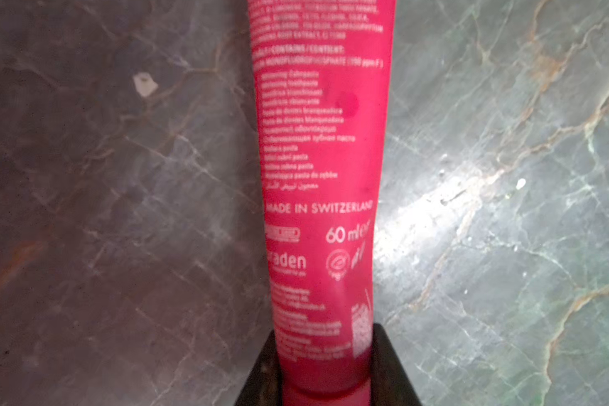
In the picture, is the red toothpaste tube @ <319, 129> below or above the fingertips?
above
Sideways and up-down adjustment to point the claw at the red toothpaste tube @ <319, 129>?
left: 0.2 cm, up: 6.7 cm
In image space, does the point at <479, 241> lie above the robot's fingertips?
yes
